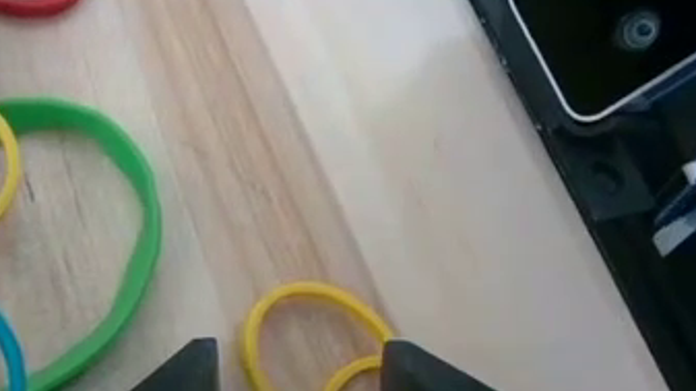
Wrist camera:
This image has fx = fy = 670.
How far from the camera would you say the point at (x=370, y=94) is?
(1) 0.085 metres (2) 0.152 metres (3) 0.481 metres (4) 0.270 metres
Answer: 2
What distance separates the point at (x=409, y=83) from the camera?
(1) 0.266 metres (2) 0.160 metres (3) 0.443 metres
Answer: 2
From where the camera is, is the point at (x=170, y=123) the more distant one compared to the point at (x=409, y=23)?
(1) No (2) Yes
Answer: 1
